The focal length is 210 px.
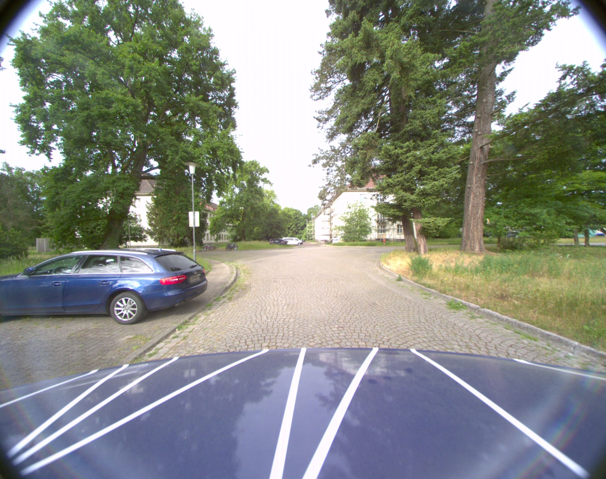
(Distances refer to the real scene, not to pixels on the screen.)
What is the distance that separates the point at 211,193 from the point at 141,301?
25.7 metres

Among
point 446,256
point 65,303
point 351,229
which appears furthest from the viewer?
point 351,229

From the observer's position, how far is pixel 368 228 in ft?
129

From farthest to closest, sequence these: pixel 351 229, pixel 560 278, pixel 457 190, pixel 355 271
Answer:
1. pixel 351 229
2. pixel 457 190
3. pixel 355 271
4. pixel 560 278

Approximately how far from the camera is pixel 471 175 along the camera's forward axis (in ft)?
37.5

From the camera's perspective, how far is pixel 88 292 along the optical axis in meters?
4.01

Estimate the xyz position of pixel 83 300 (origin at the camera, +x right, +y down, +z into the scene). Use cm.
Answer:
(-413, 110, 399)

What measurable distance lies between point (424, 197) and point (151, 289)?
1173cm

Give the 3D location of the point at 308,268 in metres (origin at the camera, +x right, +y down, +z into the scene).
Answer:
(0.24, 1.46, 11.53)

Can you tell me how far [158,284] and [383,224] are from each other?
47756mm

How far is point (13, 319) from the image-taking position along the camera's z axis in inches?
159

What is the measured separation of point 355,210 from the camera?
40.7 metres

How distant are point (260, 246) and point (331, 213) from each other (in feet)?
99.0

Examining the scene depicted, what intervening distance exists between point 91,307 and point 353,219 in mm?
39185

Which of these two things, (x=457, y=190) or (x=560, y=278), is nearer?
(x=560, y=278)

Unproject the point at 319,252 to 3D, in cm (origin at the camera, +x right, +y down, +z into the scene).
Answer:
(165, 120, 2320)

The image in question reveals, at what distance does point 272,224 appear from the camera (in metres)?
69.5

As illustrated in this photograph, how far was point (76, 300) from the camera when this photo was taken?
13.2ft

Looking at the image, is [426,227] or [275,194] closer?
[426,227]

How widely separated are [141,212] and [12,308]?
5087 cm

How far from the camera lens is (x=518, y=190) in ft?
38.6

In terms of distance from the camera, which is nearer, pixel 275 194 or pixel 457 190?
pixel 457 190

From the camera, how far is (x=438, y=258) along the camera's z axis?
35.4 feet
